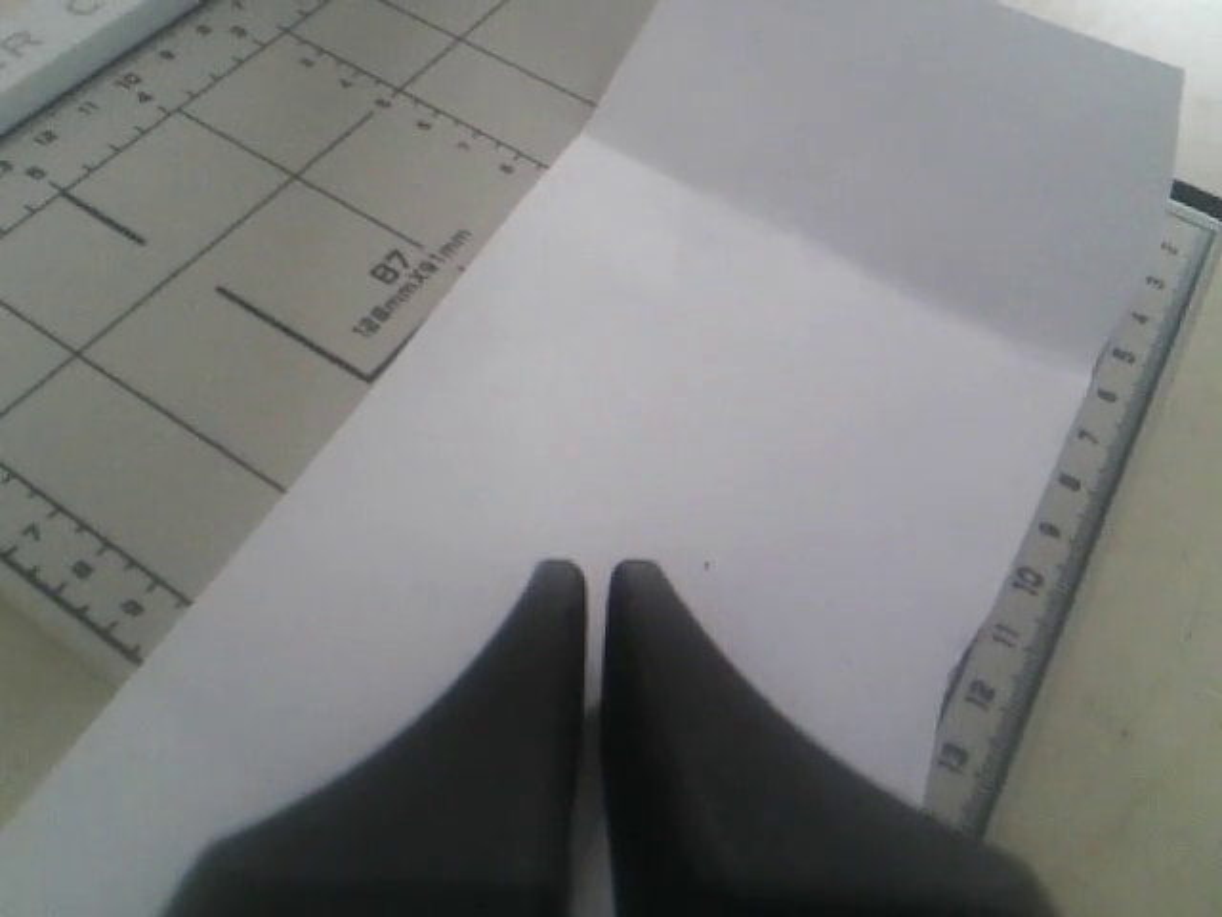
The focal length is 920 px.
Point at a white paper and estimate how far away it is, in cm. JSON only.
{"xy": [697, 373], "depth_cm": 15.5}
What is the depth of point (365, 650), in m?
0.13
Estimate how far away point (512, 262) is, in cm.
16.5
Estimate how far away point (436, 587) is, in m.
0.13
